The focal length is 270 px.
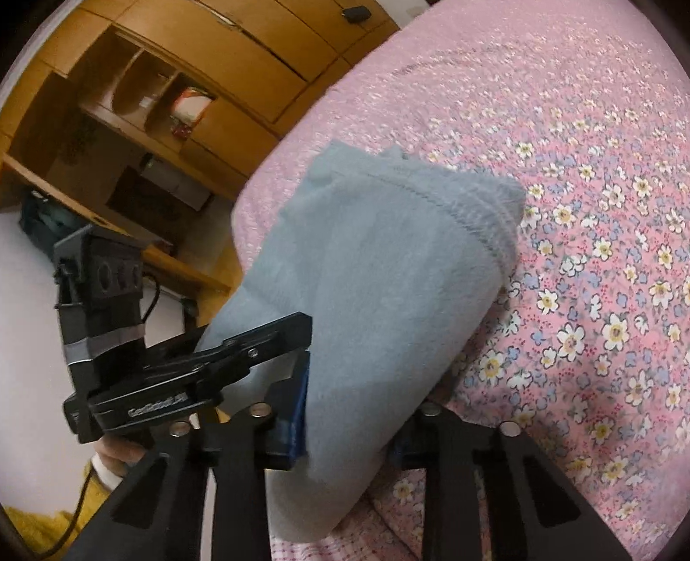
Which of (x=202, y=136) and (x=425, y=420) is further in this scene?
(x=202, y=136)

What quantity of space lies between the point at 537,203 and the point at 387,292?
0.086 meters

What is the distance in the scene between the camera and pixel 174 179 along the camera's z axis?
133.03 inches

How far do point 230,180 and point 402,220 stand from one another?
2.368 m

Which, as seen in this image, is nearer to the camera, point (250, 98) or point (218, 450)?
point (218, 450)

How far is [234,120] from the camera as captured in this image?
1.607 metres

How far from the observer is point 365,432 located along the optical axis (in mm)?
75

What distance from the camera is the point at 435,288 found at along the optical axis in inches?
3.18

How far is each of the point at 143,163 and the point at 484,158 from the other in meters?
4.796

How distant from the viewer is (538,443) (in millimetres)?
66

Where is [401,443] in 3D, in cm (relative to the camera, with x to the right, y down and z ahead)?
(1.7, 4.8, 6.8)

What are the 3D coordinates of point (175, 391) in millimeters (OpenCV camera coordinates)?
(-75, 49, 95)

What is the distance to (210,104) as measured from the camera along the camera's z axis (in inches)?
56.23

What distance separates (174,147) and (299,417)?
2342mm

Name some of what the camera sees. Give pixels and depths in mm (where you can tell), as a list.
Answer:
- stitched hem (477, 214): 80 mm
- pants (380, 276): 91 mm
- bed (608, 302)
- wooden cabinet (192, 83): 1280 mm

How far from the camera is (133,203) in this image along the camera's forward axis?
10.701ft

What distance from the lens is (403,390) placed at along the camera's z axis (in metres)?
0.078

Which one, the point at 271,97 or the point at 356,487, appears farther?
the point at 271,97
